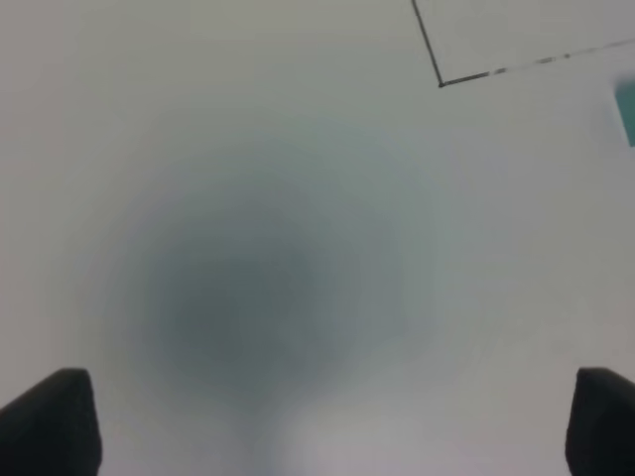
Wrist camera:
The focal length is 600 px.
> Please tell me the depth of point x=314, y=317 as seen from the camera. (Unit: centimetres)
39.9
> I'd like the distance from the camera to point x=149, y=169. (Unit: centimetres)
40.5
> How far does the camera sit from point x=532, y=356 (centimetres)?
40.5
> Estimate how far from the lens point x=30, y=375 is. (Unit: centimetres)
38.0
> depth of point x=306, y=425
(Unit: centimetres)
38.8
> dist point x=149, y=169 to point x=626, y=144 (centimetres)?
33.4
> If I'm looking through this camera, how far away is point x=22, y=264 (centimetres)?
39.0
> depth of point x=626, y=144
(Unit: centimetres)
43.3
